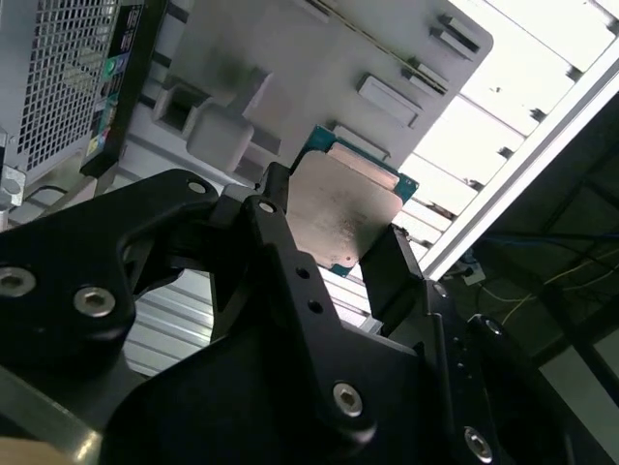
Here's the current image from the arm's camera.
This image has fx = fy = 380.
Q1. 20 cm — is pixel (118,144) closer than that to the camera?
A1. Nope.

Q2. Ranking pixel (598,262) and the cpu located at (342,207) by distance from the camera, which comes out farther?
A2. Pixel (598,262).

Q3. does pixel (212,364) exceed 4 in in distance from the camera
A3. Nope.

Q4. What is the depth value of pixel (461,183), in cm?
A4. Approximately 37.4 cm.

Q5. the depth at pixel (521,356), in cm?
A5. Approximately 10.3 cm.

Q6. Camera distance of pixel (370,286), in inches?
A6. Approximately 5.7 in.

